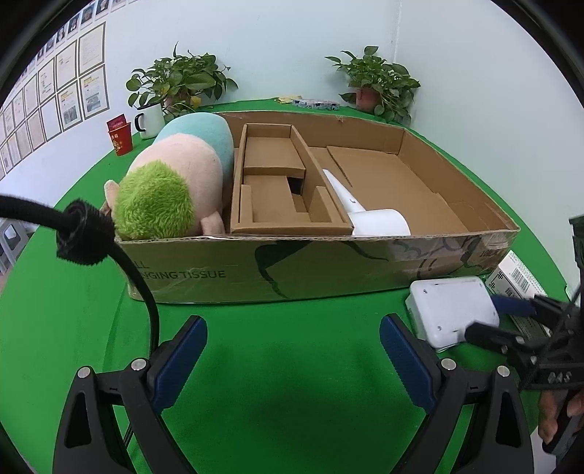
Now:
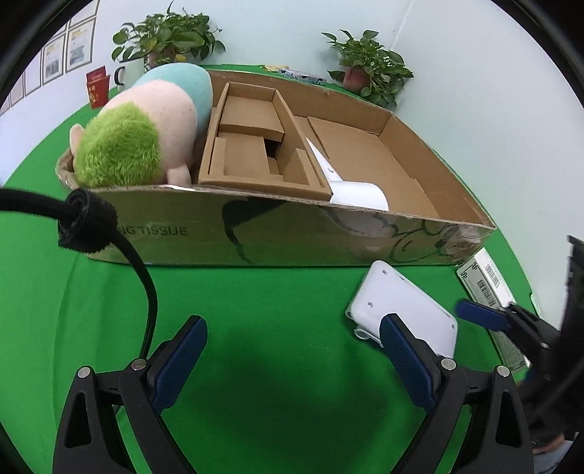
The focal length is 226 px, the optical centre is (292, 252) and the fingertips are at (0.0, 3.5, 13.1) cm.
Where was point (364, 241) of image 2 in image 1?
[390, 266]
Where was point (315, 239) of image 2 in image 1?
[343, 270]
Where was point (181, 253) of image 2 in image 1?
[221, 293]
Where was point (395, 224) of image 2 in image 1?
[417, 247]
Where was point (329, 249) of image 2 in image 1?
[359, 278]
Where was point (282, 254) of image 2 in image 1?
[315, 287]
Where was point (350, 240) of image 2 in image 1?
[377, 267]
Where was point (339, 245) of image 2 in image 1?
[367, 273]
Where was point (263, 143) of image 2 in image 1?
[287, 182]
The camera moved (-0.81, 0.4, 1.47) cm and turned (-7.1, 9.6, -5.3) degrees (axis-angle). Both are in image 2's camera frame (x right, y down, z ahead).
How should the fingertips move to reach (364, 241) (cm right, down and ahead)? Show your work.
Match in image 1: (390, 266)
Lens distortion: too large to triangulate
Estimated depth ≈ 16.9 cm
Right of the camera ≈ 5.6 cm
Down from the camera ≈ -0.9 cm
Offset = (right, down, depth) - fingertips = (5.6, -0.9, 16.9) - (0.0, 3.5, 13.1) = (5.6, -4.4, 3.8) cm
Between the fingers? no
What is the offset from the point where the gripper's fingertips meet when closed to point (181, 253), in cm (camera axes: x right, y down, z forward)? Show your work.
Match in image 1: (221, 293)
Lens distortion: small
With the camera's turn undone = (221, 293) rotated by (7.1, -9.6, 5.3) degrees = (175, 258)
Disparity in x = 175 - 181 = -6 px, too small to triangulate
Estimated depth ≈ 14.5 cm
Right of the camera ≈ -7.8 cm
Down from the camera ≈ 0.1 cm
Offset = (right, down, depth) - fingertips = (-7.8, 0.1, 14.5) - (0.0, 3.5, 13.1) = (-7.8, -3.4, 1.4) cm
Between the fingers? no
